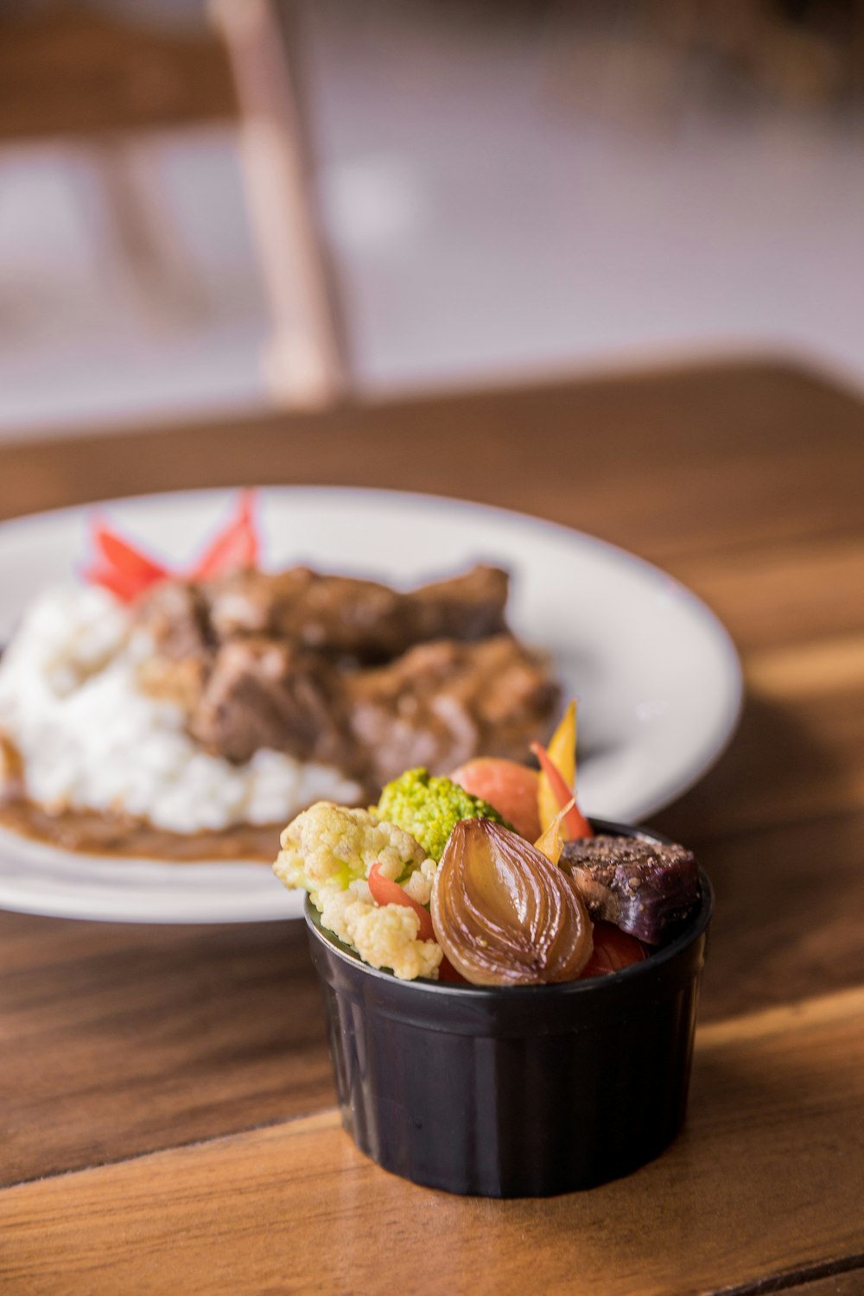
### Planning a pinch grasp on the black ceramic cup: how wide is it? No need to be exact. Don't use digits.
seventy-five millimetres

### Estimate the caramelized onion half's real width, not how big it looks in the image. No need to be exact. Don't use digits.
twenty-seven millimetres

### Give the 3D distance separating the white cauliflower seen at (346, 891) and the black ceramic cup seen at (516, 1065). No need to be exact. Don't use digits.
forty-eight millimetres

